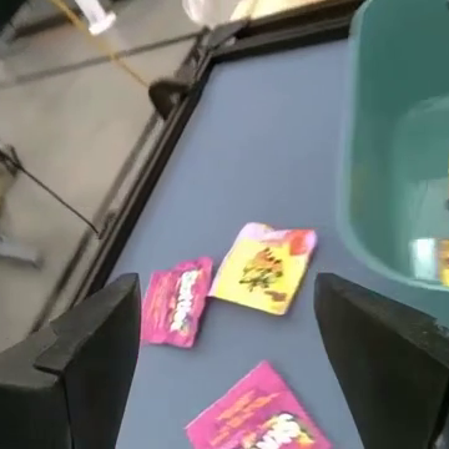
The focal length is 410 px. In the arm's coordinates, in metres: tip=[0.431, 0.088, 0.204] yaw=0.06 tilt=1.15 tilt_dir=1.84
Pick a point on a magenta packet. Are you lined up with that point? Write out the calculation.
Magenta packet: pixel (261, 412)
Where the gripper would land if lowered straight down: below the picture
Error right in the picture: about -0.051 m
Error up in the picture: about 0.039 m
Picture right, in the arm's axes = (cos(yaw), sin(yaw)) = (cos(0.06), sin(0.06)) = (0.998, 0.060)
Picture up, in the arm's axes = (-sin(yaw), cos(yaw)) = (-0.060, 0.998)
Move = error right * picture right + error up * picture up = -0.051 * (0.998, 0.060) + 0.039 * (-0.060, 0.998) = (-0.053, 0.036) m
New position = tip + move = (0.431, 0.088) + (-0.053, 0.036) = (0.378, 0.124) m
Distance to move = sqrt((-0.053)^2 + 0.036^2) = 0.064 m
Lined up (within 0.02 m)? 0.064 >= 0.02, so no
